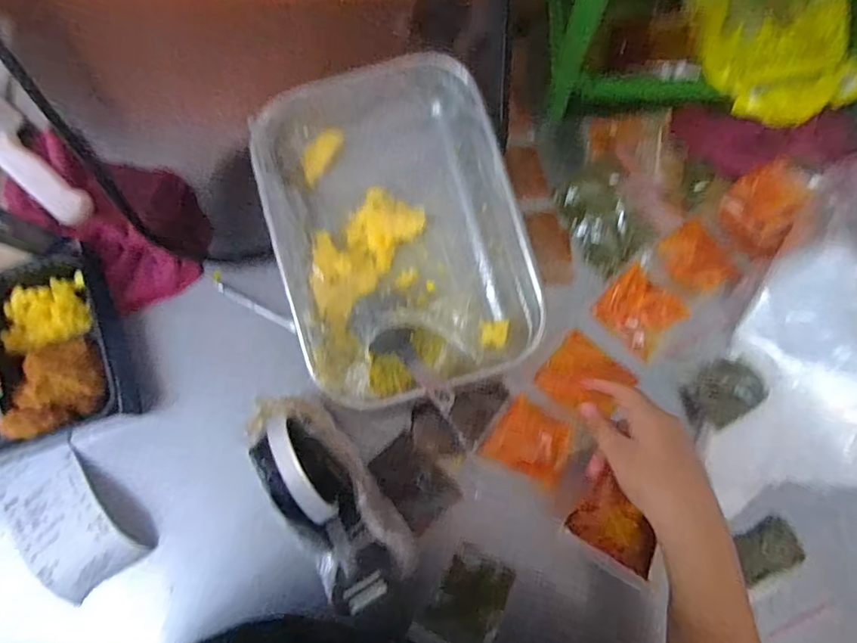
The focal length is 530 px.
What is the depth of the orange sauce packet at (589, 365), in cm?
50.8
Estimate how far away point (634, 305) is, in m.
0.511
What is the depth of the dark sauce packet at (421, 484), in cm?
49.1
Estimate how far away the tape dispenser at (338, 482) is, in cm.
44.2
